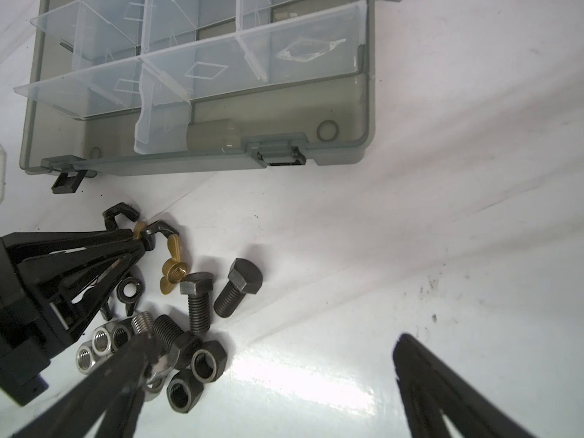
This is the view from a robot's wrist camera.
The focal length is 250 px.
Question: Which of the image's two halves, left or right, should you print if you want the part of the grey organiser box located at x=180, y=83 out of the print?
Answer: Right.

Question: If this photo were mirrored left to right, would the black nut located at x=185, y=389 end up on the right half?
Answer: Yes.

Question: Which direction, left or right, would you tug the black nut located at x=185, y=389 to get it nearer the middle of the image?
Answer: Right.

